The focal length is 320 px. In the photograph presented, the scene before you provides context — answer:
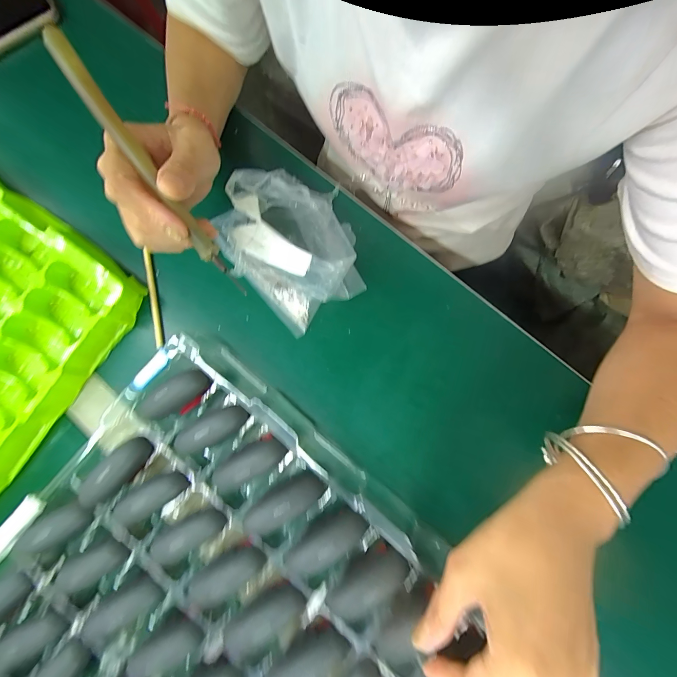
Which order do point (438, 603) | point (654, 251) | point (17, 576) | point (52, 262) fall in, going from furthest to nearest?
point (52, 262)
point (17, 576)
point (654, 251)
point (438, 603)

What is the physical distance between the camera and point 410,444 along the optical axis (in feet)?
0.935

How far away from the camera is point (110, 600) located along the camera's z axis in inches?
10.05

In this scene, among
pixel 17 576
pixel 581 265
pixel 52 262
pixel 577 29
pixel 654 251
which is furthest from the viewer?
pixel 581 265

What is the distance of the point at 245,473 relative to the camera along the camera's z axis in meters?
0.247

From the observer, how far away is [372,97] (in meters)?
0.251

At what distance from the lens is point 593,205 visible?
0.572 m

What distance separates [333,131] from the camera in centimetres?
29.8

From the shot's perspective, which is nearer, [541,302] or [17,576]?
[17,576]

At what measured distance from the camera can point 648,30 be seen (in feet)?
0.480

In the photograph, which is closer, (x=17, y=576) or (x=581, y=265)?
(x=17, y=576)

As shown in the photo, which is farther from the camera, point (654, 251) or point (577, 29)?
point (654, 251)

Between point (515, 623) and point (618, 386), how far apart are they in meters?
0.180

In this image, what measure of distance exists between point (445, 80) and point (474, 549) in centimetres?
29.7

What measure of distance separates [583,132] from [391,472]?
0.275 meters

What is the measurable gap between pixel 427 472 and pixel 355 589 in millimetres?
105

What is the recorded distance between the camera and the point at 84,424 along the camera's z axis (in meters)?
0.322

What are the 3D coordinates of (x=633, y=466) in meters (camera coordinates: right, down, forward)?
(0.186, 0.081, 0.202)

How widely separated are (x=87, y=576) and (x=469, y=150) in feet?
1.439

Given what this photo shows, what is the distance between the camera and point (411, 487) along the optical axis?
0.275m

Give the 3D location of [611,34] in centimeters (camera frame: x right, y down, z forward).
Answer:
(13.2, -14.7, 15.4)

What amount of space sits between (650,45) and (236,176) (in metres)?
0.259

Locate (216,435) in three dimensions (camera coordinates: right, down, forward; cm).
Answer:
(-9.9, 7.9, 26.0)
